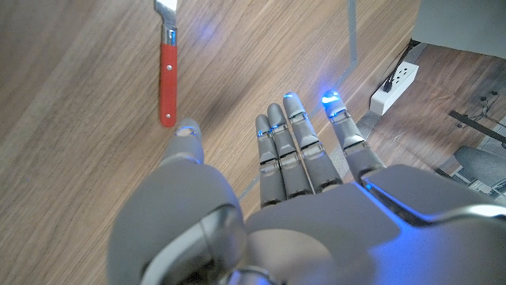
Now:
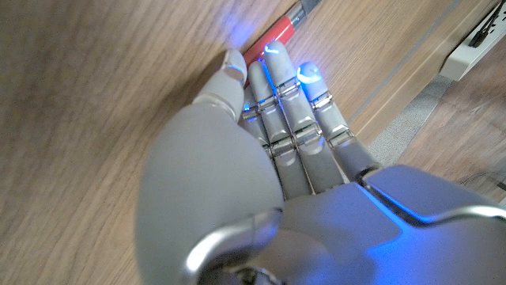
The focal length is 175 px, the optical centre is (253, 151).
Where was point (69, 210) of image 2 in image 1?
[61, 188]
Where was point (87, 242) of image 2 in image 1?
[68, 215]
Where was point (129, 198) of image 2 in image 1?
[101, 184]
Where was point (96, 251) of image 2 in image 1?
[73, 223]
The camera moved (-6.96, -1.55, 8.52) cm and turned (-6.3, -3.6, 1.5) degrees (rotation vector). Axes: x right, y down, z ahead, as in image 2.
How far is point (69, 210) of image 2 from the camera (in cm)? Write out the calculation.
In image 1: (61, 188)
Lens distortion: small
Corrected for the turn = (61, 188) rotated by (6.3, 3.6, -1.5) degrees = (87, 171)
Parallax in y = 171 − 210 = -39 px
Pixels from centre = 171 − 151 = 20 px
Depth = (focal length × move down − pixels from centre × move ahead) ÷ parallax = (175 × (-1.55) − 20 × 8.52) ÷ (-39) = (-271.25 − 170.4) ÷ (-39) = -441.65 ÷ (-39) = 11.3 cm
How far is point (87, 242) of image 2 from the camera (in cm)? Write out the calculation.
In image 1: (68, 215)
Lens distortion: small, but non-square pixels can throw off triangulation
Estimated depth ≈ 13.7 cm
